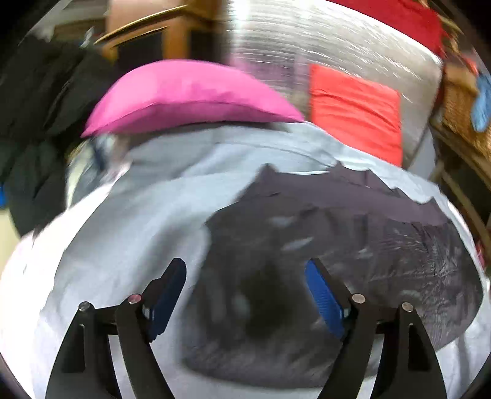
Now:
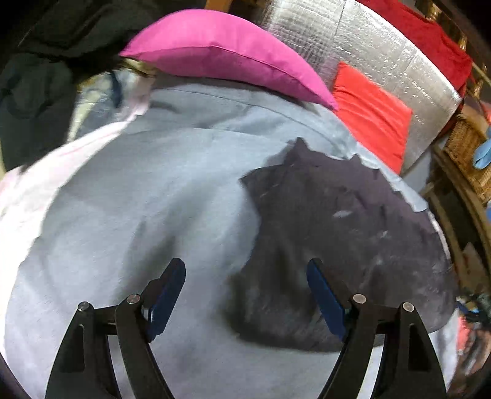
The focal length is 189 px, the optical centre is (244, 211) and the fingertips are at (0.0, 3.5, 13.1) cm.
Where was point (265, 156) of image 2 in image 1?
[232, 193]
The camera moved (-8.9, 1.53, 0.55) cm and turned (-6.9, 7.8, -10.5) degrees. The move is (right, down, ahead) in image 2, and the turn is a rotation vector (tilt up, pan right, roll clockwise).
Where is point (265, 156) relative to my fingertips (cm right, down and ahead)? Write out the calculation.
Match in image 1: (232, 193)
Lens distortion: small
Corrected for the turn = (232, 193) rotated by (6.9, -7.8, 10.5) degrees = (211, 165)
Parallax in x = 211 - 265 = -54 px
Pixels from centre = 211 - 244 = -33 px
Depth = (focal length * move right - pixels from centre * move ahead) / parallax = (189 * (-8.9) - (-33) * 0.55) / (-54) = (-1682.1 - (-18.15)) / (-54) = -1663.95 / (-54) = 30.8 cm
Right of the camera ≈ 3.5 cm
Down from the camera ≈ -9.2 cm
From the fingertips = (right, down, depth) - fingertips = (3.5, -9.2, 30.8) - (0.0, 3.5, 13.1) = (3.5, -12.7, 17.7) cm
Between the fingers? no
